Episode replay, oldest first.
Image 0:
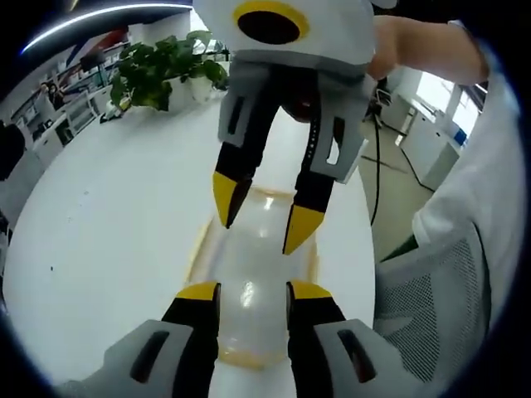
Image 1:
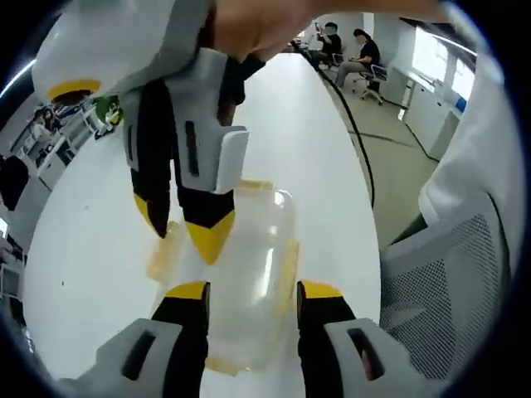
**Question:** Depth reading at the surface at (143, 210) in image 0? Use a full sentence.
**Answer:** The camera is 0.254 metres from the surface at (143, 210) in image 0.

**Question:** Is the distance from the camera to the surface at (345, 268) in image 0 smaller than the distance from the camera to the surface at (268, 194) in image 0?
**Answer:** Yep.

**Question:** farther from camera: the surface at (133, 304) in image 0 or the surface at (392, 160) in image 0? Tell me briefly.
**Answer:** It's the surface at (392, 160) in image 0.

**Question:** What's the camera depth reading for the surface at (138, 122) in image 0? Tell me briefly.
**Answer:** I'd say 0.452 metres.

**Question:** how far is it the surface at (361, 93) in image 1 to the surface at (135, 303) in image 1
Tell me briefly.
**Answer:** 3.499 metres or so.

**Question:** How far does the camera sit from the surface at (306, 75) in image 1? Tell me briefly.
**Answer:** 0.613 metres.

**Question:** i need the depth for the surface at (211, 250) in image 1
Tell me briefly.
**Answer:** 0.108 metres from the camera.

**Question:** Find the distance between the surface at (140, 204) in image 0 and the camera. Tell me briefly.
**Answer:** 0.259 metres or so.

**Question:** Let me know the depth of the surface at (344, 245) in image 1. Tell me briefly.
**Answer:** Roughly 0.207 metres.

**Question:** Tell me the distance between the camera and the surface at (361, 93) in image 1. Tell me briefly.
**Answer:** The surface at (361, 93) in image 1 sits about 2.265 metres away.

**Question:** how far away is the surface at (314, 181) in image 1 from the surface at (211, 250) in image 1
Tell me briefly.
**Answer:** Approximately 0.209 metres.

